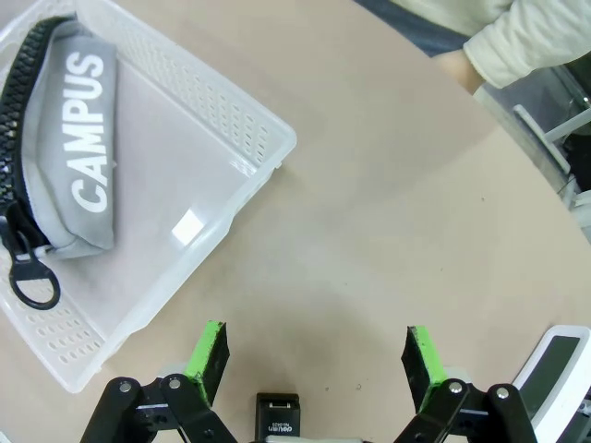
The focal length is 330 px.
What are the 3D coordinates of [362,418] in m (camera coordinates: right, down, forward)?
(0.055, 0.157, 0.241)

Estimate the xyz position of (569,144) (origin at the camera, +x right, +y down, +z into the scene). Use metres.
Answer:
(1.425, -0.440, 1.283)

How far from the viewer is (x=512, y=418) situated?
2.74 inches

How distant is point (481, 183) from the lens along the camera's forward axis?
0.293 metres

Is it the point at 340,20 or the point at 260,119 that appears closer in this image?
the point at 260,119

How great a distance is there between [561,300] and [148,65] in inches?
19.26

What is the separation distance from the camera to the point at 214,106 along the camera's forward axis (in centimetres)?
23.1

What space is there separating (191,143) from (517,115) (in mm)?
1598

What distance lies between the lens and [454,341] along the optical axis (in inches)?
10.30

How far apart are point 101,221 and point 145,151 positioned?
0.071 m

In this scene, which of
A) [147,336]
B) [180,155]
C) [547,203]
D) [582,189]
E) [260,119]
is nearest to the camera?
[260,119]

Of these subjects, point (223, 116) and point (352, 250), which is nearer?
point (223, 116)

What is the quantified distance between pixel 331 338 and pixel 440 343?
0.099m

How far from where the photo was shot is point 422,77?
1.006 feet

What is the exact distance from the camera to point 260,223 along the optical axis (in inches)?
10.17

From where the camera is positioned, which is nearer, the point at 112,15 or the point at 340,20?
the point at 112,15

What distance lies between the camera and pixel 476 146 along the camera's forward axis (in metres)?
0.300

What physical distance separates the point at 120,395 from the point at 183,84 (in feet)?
0.745

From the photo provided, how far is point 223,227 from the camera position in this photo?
0.644 feet

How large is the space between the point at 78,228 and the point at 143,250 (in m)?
0.055

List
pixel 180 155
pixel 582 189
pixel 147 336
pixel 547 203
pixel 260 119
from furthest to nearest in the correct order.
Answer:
pixel 582 189 → pixel 547 203 → pixel 180 155 → pixel 147 336 → pixel 260 119

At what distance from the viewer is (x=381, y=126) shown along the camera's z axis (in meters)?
0.288

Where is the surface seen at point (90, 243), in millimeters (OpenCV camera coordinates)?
(-152, 11, 214)
